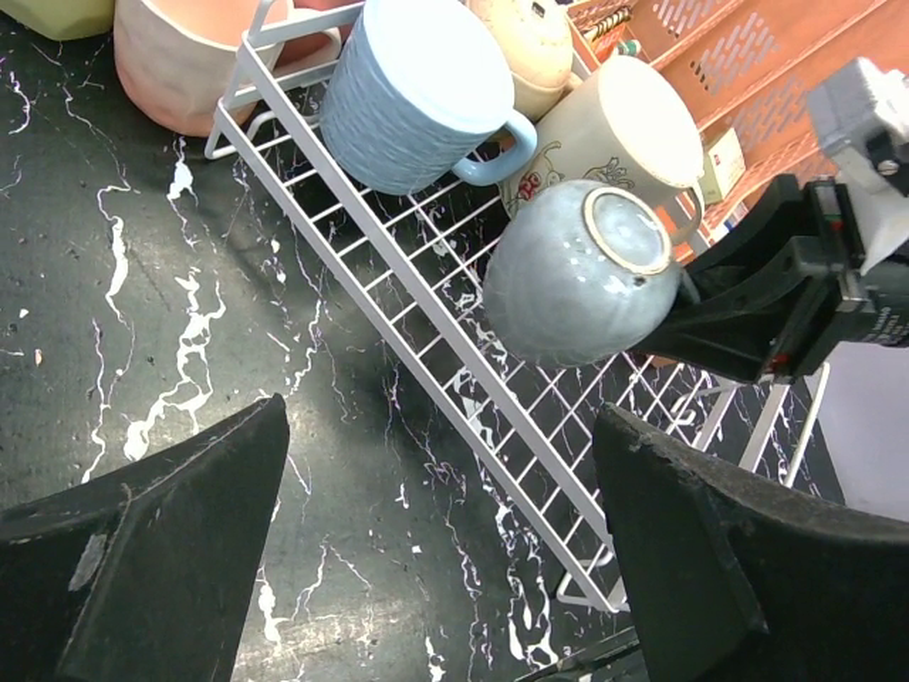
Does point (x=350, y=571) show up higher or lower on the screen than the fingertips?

lower

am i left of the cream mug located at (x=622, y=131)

yes

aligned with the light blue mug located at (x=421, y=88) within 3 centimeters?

yes

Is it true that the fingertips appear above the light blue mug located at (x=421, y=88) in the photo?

no

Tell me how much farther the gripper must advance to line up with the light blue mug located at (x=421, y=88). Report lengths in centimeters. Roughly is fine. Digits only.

21

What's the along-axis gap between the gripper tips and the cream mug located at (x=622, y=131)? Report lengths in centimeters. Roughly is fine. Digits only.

24

